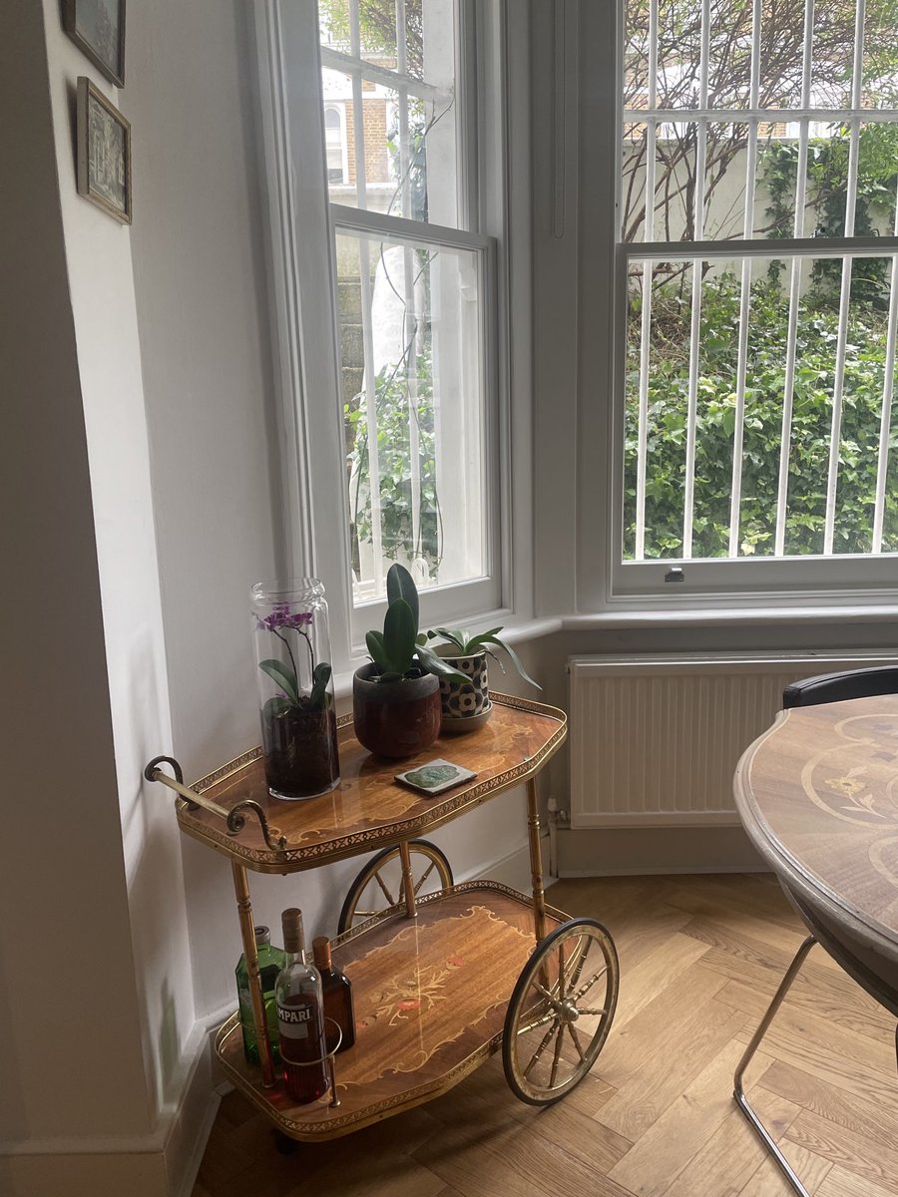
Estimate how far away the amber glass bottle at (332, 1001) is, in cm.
158.2
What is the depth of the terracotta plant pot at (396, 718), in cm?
160.0
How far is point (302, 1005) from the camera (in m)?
1.454
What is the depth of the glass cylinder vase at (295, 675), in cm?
149.9
